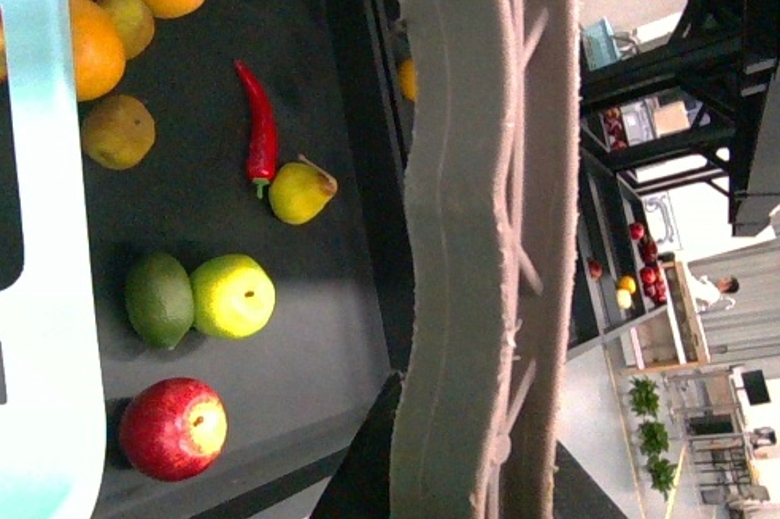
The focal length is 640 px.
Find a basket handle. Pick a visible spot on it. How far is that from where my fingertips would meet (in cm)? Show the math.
Where the fingertips would meet: pixel (441, 393), depth ≈ 10.2 cm
Basket handle: pixel (475, 272), depth ≈ 6.3 cm
Ahead = object depth - fingertip depth = 6.3 - 10.2 = -3.9 cm
Right of the fingertips ≈ 0.0 cm
Down from the fingertips ≈ -2.0 cm
Total distance = √(ahead² + right² + down²) = √((-3.9)² + 0.0² + (-2.0)²) = 4.4 cm
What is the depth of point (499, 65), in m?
0.063
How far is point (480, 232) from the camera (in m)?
0.063
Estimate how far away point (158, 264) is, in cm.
52.2
